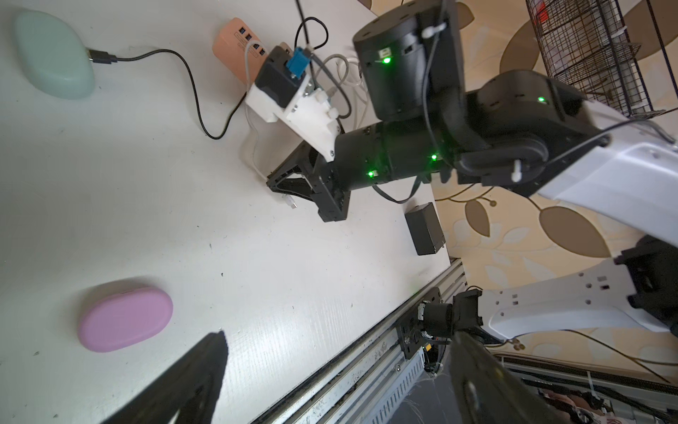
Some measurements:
Prompt: Judging by the image, how wide do you think the black box at x=422, y=217 is in cm? Return JSON.
Response: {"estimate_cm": 7.3}

Prompt: Work out which of the teal charger block and the black box at x=422, y=217 is closer to the camera. Return JSON.
Response: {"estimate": "teal charger block"}

Prompt: What's the 3D distance the black box at x=422, y=217 to the teal charger block at x=57, y=53 in cm? Return JSON.
Response: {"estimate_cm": 56.0}

